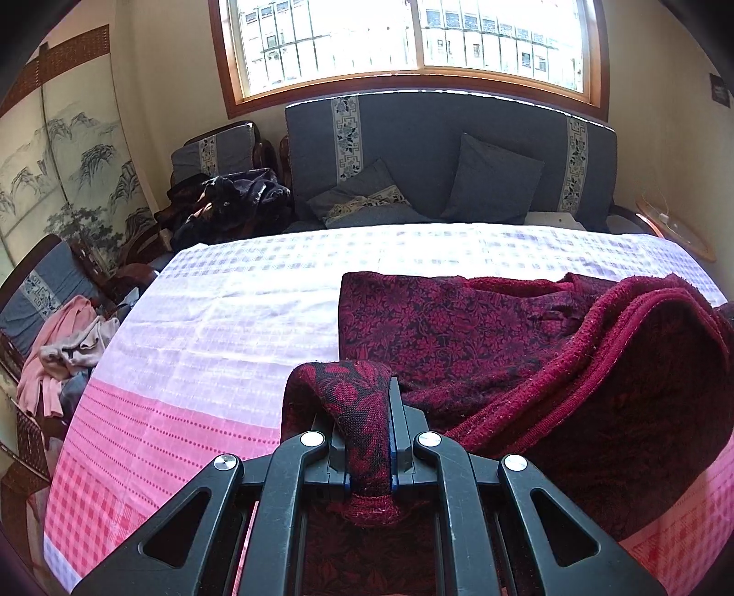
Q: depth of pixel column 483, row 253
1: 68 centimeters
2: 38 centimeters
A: 2: 38 centimeters
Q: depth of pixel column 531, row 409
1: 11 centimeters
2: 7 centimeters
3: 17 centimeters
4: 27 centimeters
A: 1: 11 centimeters
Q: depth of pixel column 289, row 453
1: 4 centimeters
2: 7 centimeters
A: 2: 7 centimeters
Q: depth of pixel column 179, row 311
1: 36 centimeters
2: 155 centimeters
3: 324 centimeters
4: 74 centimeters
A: 1: 36 centimeters
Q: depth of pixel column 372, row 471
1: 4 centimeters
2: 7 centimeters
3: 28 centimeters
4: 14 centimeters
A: 2: 7 centimeters
